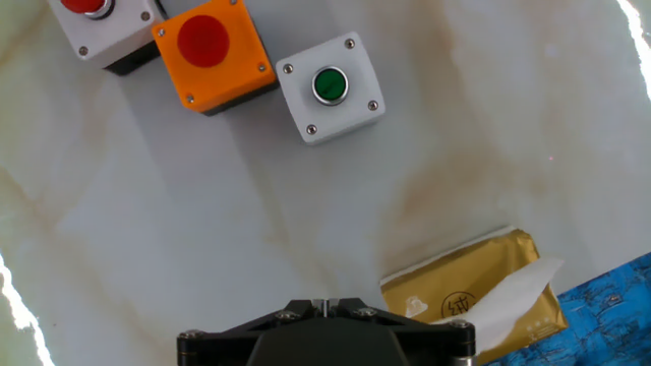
I want the one farther from the camera, pixel x=71, y=108 or the green button located at x=331, y=86. Answer: Between pixel x=71, y=108 and the green button located at x=331, y=86, the object deeper in the scene is pixel x=71, y=108.
Can you tell how far pixel x=461, y=196 is from the camera? Answer: Pixel x=461, y=196 is at a depth of 441 millimeters.
need distance the red button located at x=212, y=51 to pixel x=581, y=144 Answer: Measured point to point, the red button located at x=212, y=51 and pixel x=581, y=144 are 344 millimeters apart.
Estimate the distance from the camera to the red button located at x=212, y=51. Answer: The z-distance from the camera to the red button located at x=212, y=51 is 359 millimeters.
I'd like the distance from the camera to the tan tissue box located at x=476, y=296. Answer: The tan tissue box located at x=476, y=296 has a depth from the camera of 399 millimeters.
I'd like the distance from the camera to pixel x=605, y=155. Answer: Measured from the camera, pixel x=605, y=155 is 434 millimeters away.
How far back from the lens is pixel x=398, y=188? Answer: The camera sees pixel x=398, y=188 at a depth of 443 millimeters.
